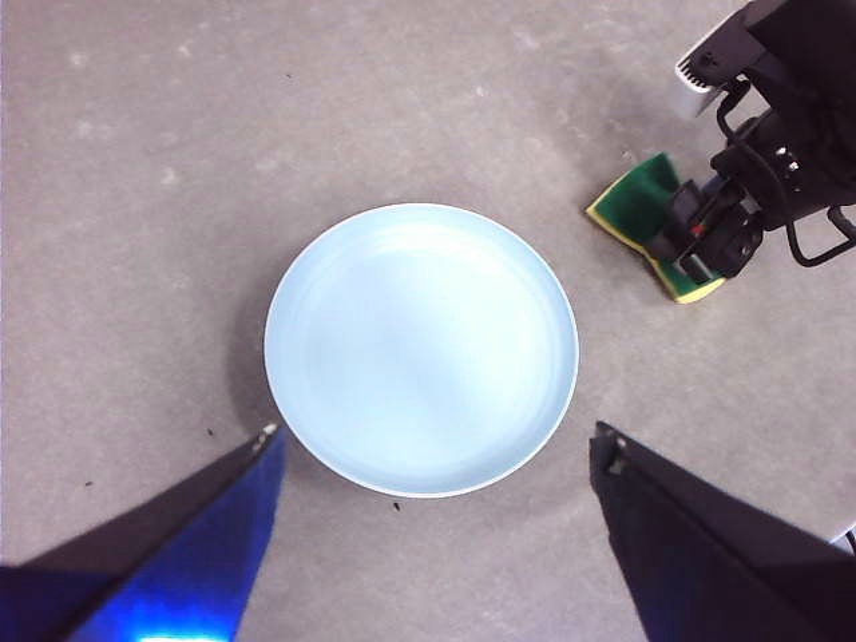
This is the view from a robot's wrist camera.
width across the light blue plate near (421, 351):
20.0 cm
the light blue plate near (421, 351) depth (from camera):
40.7 cm
